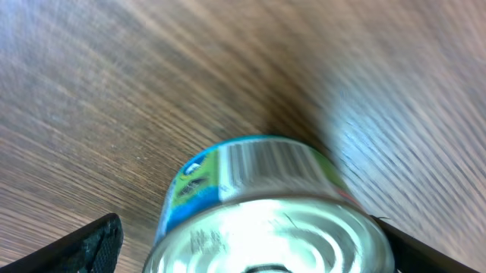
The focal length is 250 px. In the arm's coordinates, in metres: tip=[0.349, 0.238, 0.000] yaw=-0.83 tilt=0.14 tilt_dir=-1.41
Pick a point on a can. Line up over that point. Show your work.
Can: at (262, 214)
Going straight down, the gripper lands at: (237, 206)
Error right in the picture ≈ 0.004 m
Error up in the picture ≈ 0.026 m (as if seen from straight overhead; perspective puts the point's pixel below the landing spot)
Picture right, in the arm's axes = (cos(yaw), sin(yaw)) = (cos(-0.83), sin(-0.83)) = (0.675, -0.738)
Picture up, in the arm's axes = (-sin(yaw), cos(yaw)) = (0.738, 0.675)
Move = error right · picture right + error up · picture up = 0.004 · (0.675, -0.738) + 0.026 · (0.738, 0.675) = (0.022, 0.015) m
Target = tip + move = (0.349, 0.238) + (0.022, 0.015) = (0.371, 0.253) m
Length of the move = √(0.022² + 0.015²) = 0.027 m
Lined up already (within 0.02 m)? 0.027 ≥ 0.02, so no
